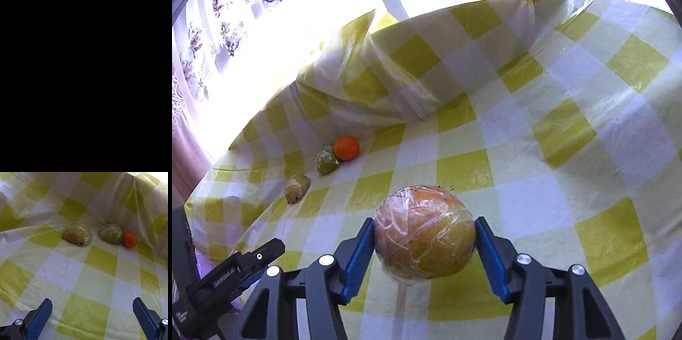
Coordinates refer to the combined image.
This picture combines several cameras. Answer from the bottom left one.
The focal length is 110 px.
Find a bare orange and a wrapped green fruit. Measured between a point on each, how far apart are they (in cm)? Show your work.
Bare orange: pixel (130, 239), depth ≈ 24.1 cm
Wrapped green fruit: pixel (110, 233), depth ≈ 23.1 cm
Gap in the image plane ≈ 4.9 cm
Depth gap = 24.1 - 23.1 = 1.0 cm
Total distance = sqrt(gap in the image plane^2 + depth gap^2) = sqrt(4.9^2 + 1.0^2) = 5.0 cm
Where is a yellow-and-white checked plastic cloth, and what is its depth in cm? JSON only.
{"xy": [101, 276], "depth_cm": 17.6}
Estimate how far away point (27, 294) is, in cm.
11.8
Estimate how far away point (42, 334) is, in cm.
9.7
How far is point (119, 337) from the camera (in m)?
0.123
